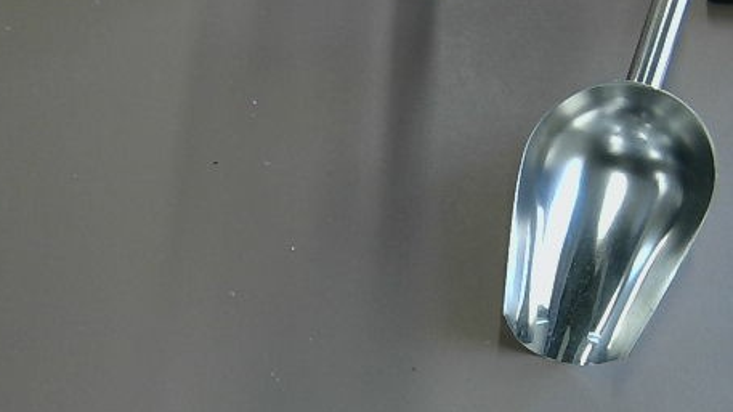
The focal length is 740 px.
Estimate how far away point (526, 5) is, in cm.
44.1
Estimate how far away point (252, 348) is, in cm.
41.5
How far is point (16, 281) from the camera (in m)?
0.43
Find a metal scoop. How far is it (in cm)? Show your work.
Position in the image: (616, 173)
Edges: (559, 104), (713, 181)
Apparent size = √((713 − 559)² + (181 − 104)²) = 172 px
Real size ≈ 8.5 cm
Distance = focal length × real size ÷ apparent size = 740 × 8.5 ÷ 172 = 36.6 cm
